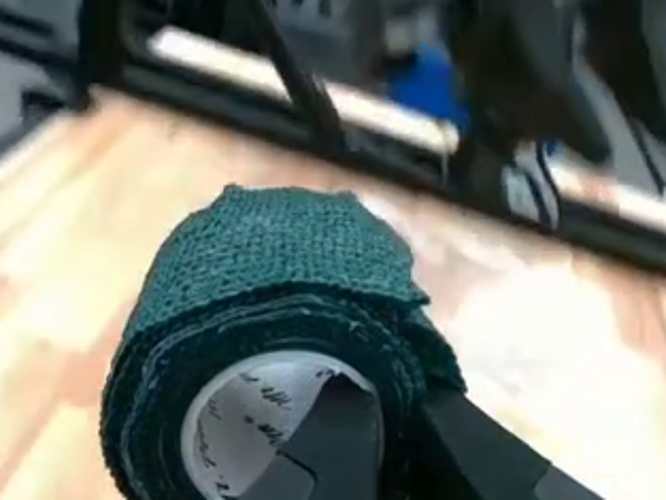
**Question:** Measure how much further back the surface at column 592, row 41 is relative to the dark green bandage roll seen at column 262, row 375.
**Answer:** 23.4 cm

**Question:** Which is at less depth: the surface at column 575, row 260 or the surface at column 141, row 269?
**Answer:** the surface at column 141, row 269

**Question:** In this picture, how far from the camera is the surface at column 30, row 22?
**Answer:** 67.1 cm

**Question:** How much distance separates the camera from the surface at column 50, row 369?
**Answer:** 37.1 cm

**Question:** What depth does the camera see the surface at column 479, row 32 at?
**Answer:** 28.5 cm

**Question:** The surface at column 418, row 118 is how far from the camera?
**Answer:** 78.2 cm

